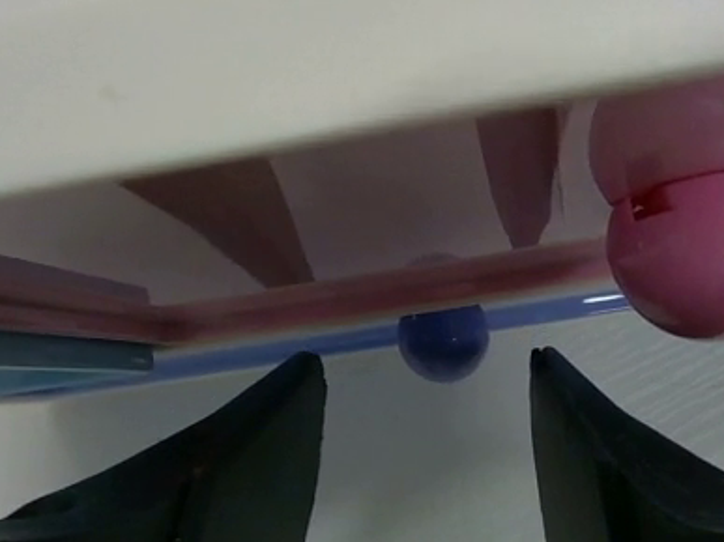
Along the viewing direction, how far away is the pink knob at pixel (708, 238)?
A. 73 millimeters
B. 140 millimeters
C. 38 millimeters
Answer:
A.
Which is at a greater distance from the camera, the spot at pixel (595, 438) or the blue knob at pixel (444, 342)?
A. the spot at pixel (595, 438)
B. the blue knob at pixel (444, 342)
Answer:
B.
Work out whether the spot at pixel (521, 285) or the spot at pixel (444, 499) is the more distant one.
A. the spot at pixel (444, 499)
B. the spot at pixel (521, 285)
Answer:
A.
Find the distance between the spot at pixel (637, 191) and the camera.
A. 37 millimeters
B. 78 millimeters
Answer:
B.
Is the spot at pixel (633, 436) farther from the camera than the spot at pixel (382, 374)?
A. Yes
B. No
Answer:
B.
